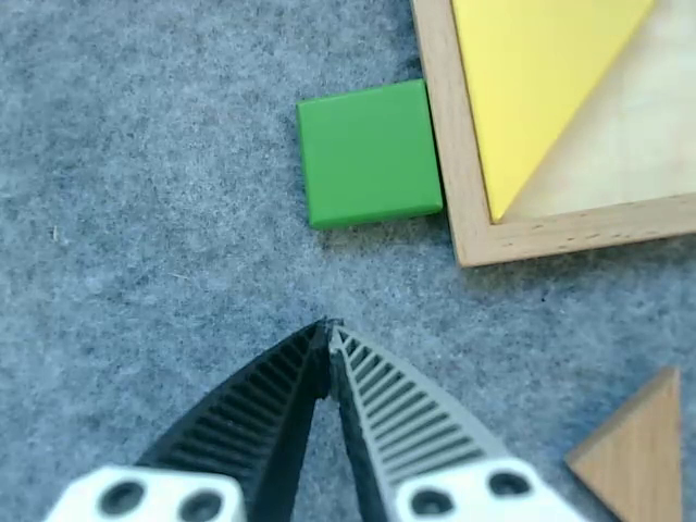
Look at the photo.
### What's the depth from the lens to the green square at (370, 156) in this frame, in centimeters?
The green square at (370, 156) sits 12.3 centimeters from the camera.

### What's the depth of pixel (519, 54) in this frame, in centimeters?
Pixel (519, 54) sits 12.2 centimeters from the camera.

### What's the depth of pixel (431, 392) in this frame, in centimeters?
Pixel (431, 392) sits 9.4 centimeters from the camera.

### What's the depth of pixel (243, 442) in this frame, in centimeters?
Pixel (243, 442) sits 8.7 centimeters from the camera.

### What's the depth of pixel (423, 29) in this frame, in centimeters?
Pixel (423, 29) sits 12.6 centimeters from the camera.

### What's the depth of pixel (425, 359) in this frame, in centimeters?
Pixel (425, 359) sits 12.7 centimeters from the camera.

